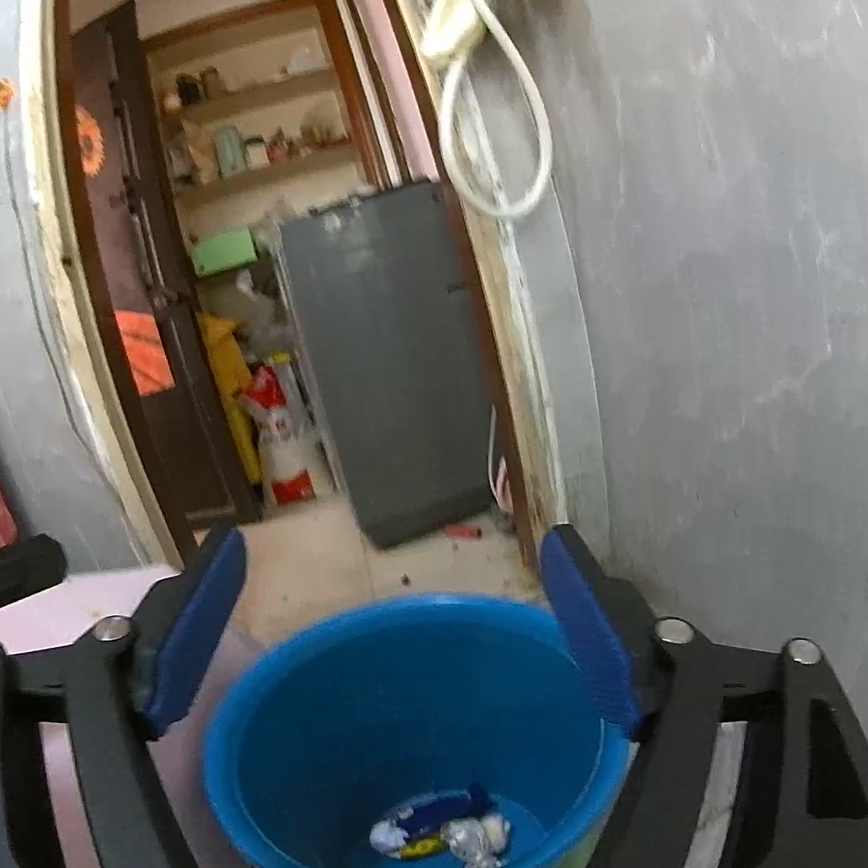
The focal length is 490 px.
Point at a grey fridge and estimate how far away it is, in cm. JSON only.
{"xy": [382, 354], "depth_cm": 113.4}
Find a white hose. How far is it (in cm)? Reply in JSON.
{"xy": [494, 130], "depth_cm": 70.2}
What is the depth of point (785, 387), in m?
0.375
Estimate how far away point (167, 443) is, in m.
1.519
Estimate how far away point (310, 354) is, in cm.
110.1
